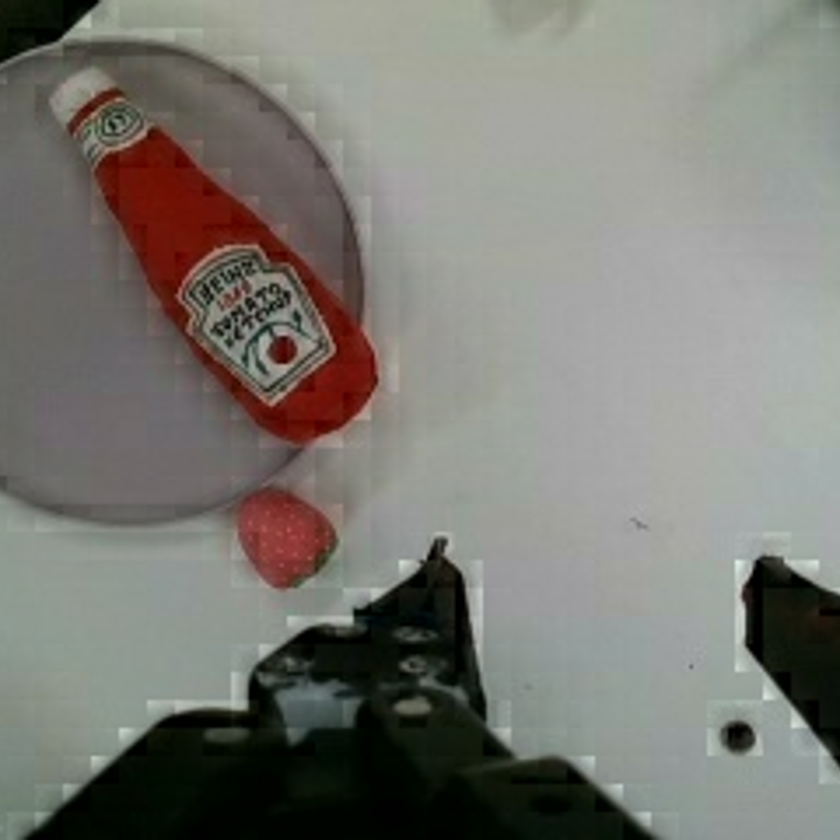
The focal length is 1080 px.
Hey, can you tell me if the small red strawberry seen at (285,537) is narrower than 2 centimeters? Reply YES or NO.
NO
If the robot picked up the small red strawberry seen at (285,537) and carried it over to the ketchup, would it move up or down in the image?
up
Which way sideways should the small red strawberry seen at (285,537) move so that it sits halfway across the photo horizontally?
right
